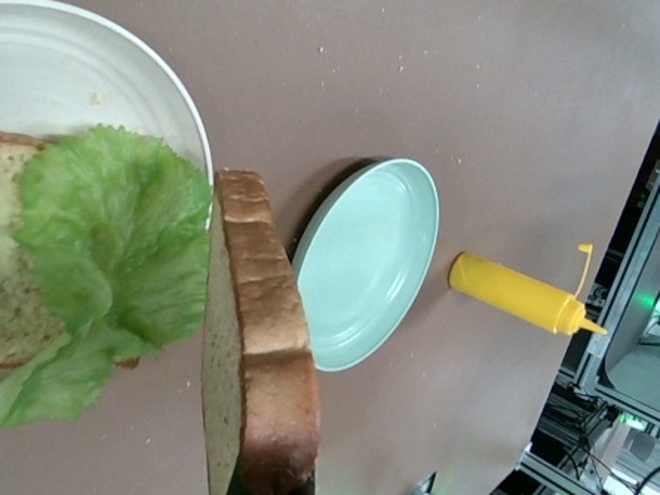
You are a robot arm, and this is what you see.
Tell me the distance from the camera to the surface at (x=586, y=157).
(A) 483 millimetres (B) 238 millimetres (C) 977 millimetres
Answer: C
farther from camera: the surface at (x=626, y=54) or the surface at (x=125, y=197)?
(A) the surface at (x=125, y=197) (B) the surface at (x=626, y=54)
Answer: B
Find the distance between the surface at (x=58, y=329) and the camera.
(A) 289 millimetres (B) 451 millimetres
Answer: A
Tell me the distance from the viewpoint to the surface at (x=338, y=107).
(A) 890 millimetres (B) 443 millimetres
Answer: B
What distance is there between the surface at (x=626, y=54) and the surface at (x=515, y=343)?
(A) 1532 millimetres (B) 892 millimetres (C) 302 millimetres (D) 519 millimetres
Answer: D
Tell me which of the surface at (x=631, y=252) and the surface at (x=515, y=343) sits nearer to the lens.
(A) the surface at (x=515, y=343) (B) the surface at (x=631, y=252)
Answer: A
